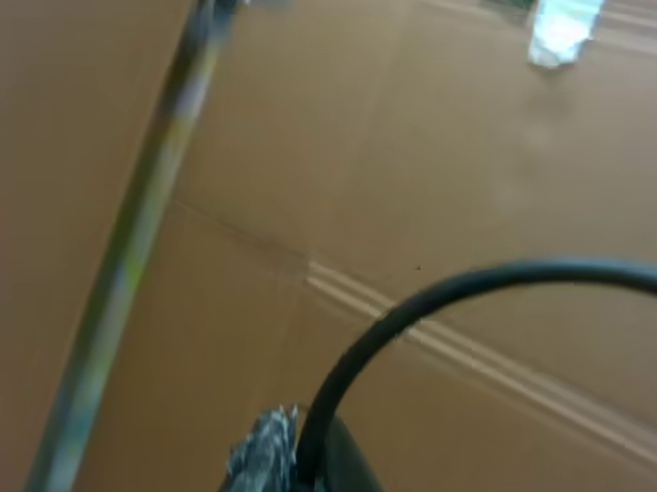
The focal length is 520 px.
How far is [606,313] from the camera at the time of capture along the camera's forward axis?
1.370 feet

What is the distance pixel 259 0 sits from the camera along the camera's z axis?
0.57 m

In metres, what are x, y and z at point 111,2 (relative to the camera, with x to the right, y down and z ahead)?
(-0.201, -0.226, 0.471)

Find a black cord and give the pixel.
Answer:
[529,272]

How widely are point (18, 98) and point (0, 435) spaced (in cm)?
36.7

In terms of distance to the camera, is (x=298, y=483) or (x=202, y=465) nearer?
(x=298, y=483)

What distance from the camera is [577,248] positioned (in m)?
0.43

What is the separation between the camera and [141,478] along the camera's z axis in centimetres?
65.0

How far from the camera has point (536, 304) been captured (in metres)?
0.44

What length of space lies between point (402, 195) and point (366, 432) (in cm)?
23.2

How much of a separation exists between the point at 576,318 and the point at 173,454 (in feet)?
1.57

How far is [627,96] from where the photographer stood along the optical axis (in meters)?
0.41

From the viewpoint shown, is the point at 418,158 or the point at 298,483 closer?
the point at 298,483

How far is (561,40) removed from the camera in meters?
0.44

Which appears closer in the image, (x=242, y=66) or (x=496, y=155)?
(x=496, y=155)

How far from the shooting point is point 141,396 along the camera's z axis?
65.1cm

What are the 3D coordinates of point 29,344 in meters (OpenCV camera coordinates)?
(-0.319, 0.105, 0.540)

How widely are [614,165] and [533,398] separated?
0.661 ft
